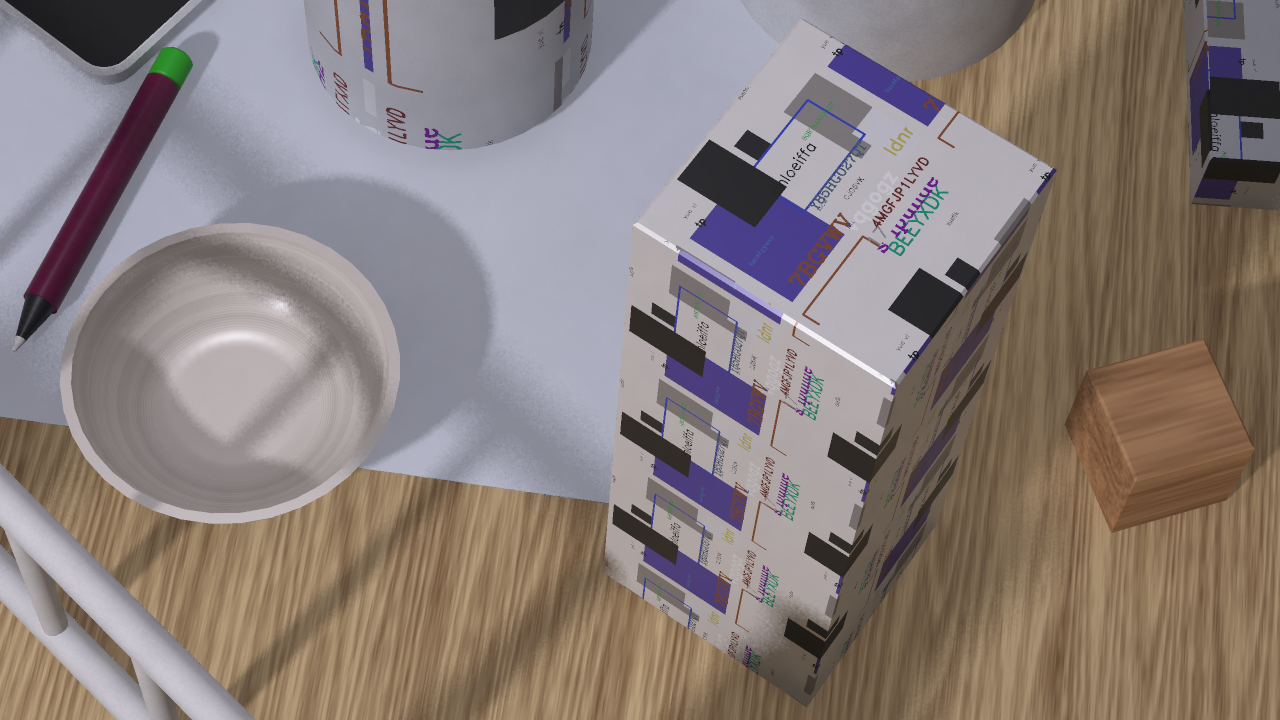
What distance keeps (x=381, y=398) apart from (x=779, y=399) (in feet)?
0.58

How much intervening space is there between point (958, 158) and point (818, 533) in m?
0.10

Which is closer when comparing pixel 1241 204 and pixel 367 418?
pixel 367 418

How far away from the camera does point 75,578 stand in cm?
66.4

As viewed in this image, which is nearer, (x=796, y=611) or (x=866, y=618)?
(x=796, y=611)

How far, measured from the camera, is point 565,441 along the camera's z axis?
0.79 m

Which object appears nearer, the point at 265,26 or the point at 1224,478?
the point at 1224,478

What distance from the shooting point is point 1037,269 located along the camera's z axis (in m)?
0.82

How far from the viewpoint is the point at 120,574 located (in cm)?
76.5

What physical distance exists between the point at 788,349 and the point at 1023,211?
59 millimetres

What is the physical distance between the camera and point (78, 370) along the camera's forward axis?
767 millimetres

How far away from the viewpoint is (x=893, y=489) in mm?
668

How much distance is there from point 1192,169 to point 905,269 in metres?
0.26

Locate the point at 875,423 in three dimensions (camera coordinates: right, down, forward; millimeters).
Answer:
(51, 14, 604)

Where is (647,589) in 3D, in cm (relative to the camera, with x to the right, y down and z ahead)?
(0.2, 6.2, 76.0)

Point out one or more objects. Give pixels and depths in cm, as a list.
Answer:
- box (809, 352): 59.8 cm
- cube (1158, 435): 75.9 cm

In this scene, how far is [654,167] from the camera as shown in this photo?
83.2 centimetres

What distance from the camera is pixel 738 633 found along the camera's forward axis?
74.5cm
